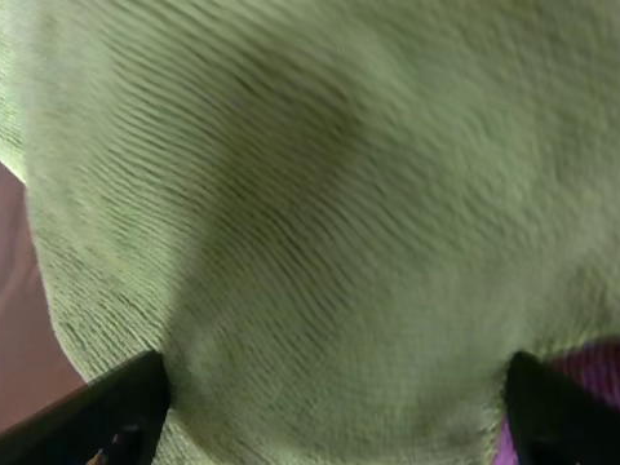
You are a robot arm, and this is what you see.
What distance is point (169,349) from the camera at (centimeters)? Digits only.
11.4
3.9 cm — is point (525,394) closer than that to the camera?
No.
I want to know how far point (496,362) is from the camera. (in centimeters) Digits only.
9.0
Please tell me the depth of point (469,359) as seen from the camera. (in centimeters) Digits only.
9.0
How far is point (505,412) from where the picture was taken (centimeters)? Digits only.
9.0
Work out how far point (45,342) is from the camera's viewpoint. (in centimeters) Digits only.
21.3
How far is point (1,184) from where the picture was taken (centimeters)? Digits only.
21.6
